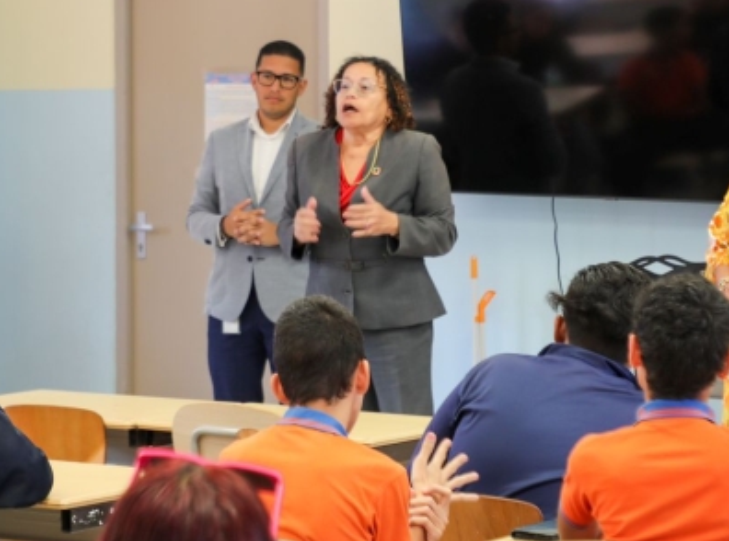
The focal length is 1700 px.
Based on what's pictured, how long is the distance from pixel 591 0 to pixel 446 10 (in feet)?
1.96

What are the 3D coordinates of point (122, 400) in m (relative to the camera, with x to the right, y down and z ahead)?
(-0.75, 0.40, 5.25)

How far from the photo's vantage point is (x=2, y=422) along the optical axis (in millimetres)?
3468

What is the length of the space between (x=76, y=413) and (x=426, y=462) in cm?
175

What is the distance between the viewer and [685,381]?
299 centimetres

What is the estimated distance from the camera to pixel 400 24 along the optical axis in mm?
6683

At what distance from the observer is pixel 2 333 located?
8.06m

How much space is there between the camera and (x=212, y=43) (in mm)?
7312

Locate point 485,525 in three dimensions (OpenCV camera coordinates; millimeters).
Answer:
(234, 495, 3327)

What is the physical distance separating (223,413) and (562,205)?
2489 mm

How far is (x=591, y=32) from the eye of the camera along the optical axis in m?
6.09

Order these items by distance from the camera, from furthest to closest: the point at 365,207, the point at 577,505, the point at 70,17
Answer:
1. the point at 70,17
2. the point at 365,207
3. the point at 577,505

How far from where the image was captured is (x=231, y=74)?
23.9 ft

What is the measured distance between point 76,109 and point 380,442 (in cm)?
380

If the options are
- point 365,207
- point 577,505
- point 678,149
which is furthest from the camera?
point 678,149

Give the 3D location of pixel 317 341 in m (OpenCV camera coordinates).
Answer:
(-0.08, 0.13, 3.04)

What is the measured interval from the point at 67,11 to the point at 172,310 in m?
1.44

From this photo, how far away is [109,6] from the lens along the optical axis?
7.52 metres

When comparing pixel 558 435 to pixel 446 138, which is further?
pixel 446 138

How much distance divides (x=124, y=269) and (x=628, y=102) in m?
2.62

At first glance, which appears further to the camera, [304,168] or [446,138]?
[446,138]

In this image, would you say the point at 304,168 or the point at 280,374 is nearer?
the point at 280,374

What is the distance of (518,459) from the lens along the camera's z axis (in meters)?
3.56
